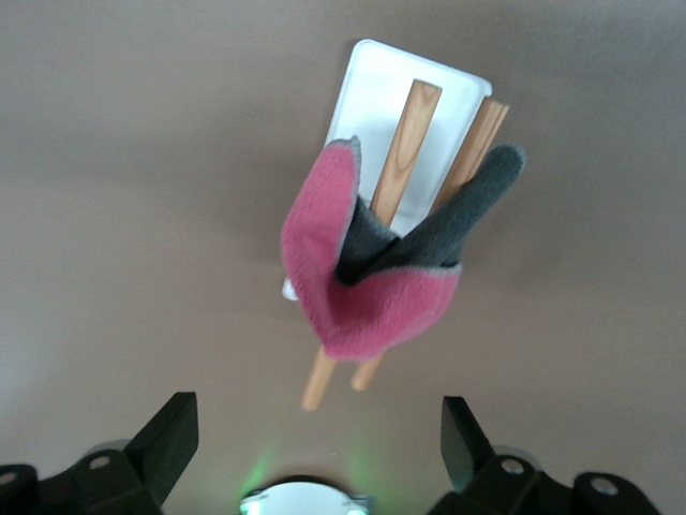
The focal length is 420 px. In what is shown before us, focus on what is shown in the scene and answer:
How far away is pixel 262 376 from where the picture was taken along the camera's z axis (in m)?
0.49

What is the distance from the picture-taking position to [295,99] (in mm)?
316

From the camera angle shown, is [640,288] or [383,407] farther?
[383,407]

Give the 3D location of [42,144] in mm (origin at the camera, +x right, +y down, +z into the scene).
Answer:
(-248, -96, 336)

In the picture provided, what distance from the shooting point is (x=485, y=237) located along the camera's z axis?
15.01 inches

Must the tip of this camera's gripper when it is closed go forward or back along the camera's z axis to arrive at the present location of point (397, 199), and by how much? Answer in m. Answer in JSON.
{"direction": "forward", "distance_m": 0.057}

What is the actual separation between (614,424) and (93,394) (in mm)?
658

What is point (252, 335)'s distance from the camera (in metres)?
0.45

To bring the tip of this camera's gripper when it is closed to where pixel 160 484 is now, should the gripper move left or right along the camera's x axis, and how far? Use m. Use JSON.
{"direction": "left", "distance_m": 0.045}

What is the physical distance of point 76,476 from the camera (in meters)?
0.10

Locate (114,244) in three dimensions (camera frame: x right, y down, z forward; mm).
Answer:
(-219, -17, 389)

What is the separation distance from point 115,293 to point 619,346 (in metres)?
0.54

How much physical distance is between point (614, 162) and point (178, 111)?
35.5 cm

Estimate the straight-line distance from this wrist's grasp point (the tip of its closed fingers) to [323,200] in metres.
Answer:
0.11

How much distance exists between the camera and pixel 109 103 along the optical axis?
1.045ft

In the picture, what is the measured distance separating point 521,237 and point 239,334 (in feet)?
0.99

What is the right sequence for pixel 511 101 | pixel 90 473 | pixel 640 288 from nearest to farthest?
1. pixel 90 473
2. pixel 511 101
3. pixel 640 288

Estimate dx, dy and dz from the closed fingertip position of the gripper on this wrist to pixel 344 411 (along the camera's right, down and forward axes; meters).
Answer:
(0.008, 0.125, 0.357)

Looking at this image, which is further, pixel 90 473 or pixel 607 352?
pixel 607 352

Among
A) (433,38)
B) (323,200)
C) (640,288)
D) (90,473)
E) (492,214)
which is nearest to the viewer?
(90,473)

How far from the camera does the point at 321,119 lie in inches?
12.74

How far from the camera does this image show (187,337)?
17.89 inches

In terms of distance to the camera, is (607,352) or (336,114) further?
(607,352)

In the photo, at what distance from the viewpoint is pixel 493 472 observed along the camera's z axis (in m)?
0.10

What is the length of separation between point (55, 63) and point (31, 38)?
1.9 centimetres

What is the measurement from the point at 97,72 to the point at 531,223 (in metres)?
0.37

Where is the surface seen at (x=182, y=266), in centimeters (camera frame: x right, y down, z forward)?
(-15.9, 0.4, 40.2)
